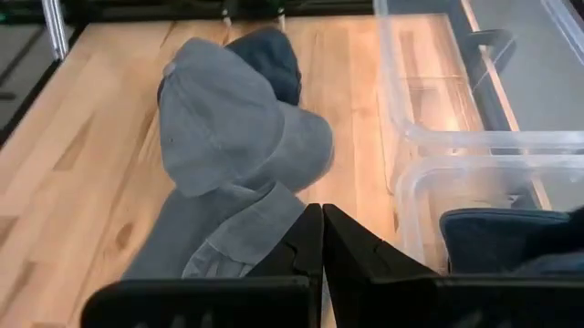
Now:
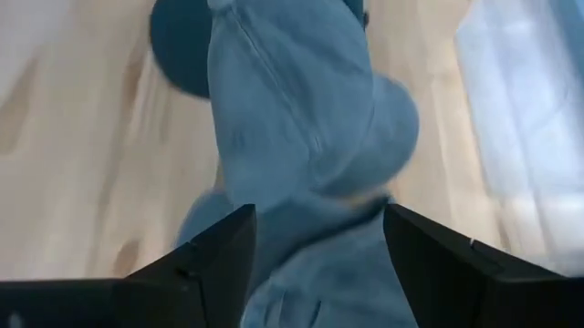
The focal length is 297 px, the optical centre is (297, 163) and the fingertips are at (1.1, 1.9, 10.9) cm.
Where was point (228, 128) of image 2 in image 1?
[166, 135]
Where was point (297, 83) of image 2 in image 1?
[203, 110]
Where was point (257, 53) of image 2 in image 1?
[183, 96]
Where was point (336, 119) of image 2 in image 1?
[232, 133]
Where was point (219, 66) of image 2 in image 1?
[163, 105]
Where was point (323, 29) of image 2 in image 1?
[221, 82]
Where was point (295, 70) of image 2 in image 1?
[200, 102]
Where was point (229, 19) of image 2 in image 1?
[171, 80]
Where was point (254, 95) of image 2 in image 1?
[180, 119]
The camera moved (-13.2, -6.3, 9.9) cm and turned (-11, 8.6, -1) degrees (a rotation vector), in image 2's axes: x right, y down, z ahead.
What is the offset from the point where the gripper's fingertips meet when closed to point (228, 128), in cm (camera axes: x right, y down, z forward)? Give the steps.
Match in image 1: (166, 135)
Lens distortion: small
With the camera's turn undone = (166, 135) rotated by (11, -8.6, 1) degrees = (103, 67)
Disparity in x = 103 - 228 = -125 px
Pixels from centre = 103 - 297 = -194 px
Depth = (focal length × move right - pixels from centre × move ahead) / disparity = (297 × (-13.2) - (-194) × 9.9) / (-125) = (-3920.4 - (-1920.6)) / (-125) = -1999.8 / (-125) = 16.0 cm
Right of the camera = (x - centre x) × depth / focal length = (228 - 297) × 16.0 / 297 = -3.7 cm
Down from the camera = (y - centre y) × depth / focal length = (128 - 163) × 16.0 / 297 = -1.9 cm
Offset = (right, down, depth) - fingertips = (-3.7, -1.9, 16.0) - (1.1, 1.9, 10.9) = (-4.8, -3.8, 5.1) cm
Would closing now pinch that exact spot? no
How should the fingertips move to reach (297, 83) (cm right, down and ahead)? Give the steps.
Match in image 1: (203, 110)
Lens distortion: small
With the camera's turn undone = (203, 110) rotated by (11, -8.6, 1) degrees = (145, 40)
Disparity in x = 145 - 297 = -152 px
Pixels from centre = 145 - 297 = -152 px
Depth = (focal length × move right - pixels from centre × move ahead) / disparity = (297 × (-13.2) - (-152) × 9.9) / (-152) = (-3920.4 - (-1504.8)) / (-152) = -2415.6 / (-152) = 15.9 cm
Right of the camera = (x - centre x) × depth / focal length = (297 - 297) × 15.9 / 297 = 0.0 cm
Down from the camera = (y - centre y) × depth / focal length = (83 - 163) × 15.9 / 297 = -4.3 cm
Offset = (right, down, depth) - fingertips = (0.0, -4.3, 15.9) - (1.1, 1.9, 10.9) = (-1.1, -6.2, 5.0) cm
Would closing now pinch that exact spot? no
